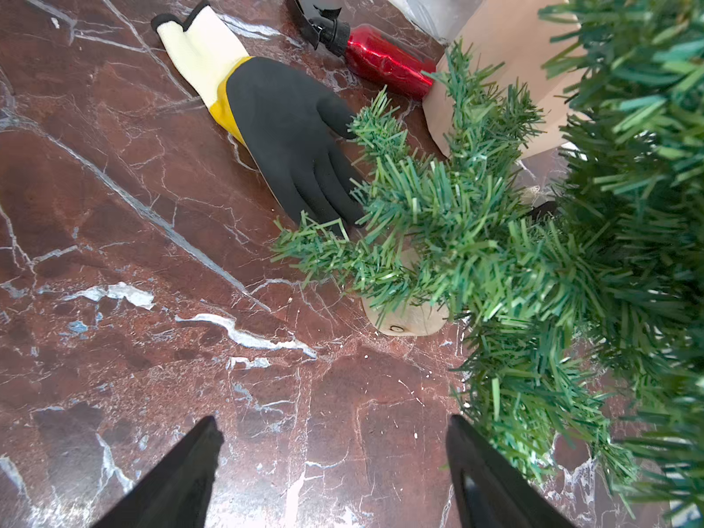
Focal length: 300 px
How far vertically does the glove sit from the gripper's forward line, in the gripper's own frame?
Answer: 83 millimeters up
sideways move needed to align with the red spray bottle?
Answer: 60 millimeters to the right
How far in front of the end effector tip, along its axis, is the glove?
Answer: ~247 millimeters
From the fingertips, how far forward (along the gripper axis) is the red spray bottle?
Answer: ~351 millimeters
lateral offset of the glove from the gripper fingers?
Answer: 51 millimeters to the left
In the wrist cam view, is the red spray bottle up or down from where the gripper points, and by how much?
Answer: 131 millimeters up
